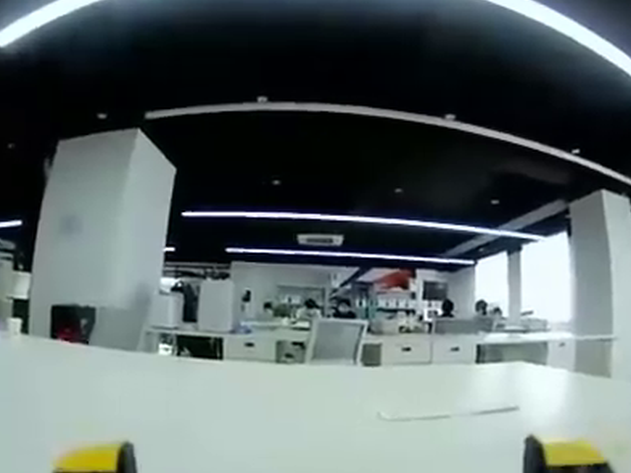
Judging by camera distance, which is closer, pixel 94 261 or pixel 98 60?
pixel 98 60

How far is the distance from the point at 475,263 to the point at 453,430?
5.756m

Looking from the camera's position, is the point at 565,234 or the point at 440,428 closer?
the point at 440,428

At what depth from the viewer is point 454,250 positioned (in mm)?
5495

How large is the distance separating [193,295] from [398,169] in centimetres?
266.3

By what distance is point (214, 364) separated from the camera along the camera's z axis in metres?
1.017

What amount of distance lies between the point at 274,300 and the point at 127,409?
471.0 centimetres

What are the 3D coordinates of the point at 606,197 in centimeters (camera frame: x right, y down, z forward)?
(387.2, -72.9, 330.5)

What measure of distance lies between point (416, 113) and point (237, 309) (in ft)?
7.478

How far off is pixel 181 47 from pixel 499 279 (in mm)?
5833

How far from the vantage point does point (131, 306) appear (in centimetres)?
270.4

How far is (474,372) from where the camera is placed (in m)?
0.947

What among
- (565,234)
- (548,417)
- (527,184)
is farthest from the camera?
(565,234)

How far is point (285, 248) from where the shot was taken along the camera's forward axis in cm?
522.9

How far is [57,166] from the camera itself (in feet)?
8.972

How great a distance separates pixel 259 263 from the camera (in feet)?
17.328

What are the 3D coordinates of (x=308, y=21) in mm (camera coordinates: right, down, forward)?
(-59, -1461, 1953)

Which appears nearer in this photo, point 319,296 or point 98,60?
point 98,60

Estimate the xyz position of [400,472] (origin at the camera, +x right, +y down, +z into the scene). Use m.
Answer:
(0.095, 0.260, 0.303)

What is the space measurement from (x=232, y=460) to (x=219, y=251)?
16.840ft

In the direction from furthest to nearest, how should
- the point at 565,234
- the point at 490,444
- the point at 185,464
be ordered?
the point at 565,234 > the point at 490,444 > the point at 185,464

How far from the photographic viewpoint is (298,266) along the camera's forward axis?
5.264 metres

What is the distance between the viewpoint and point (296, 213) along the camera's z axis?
513.1 cm
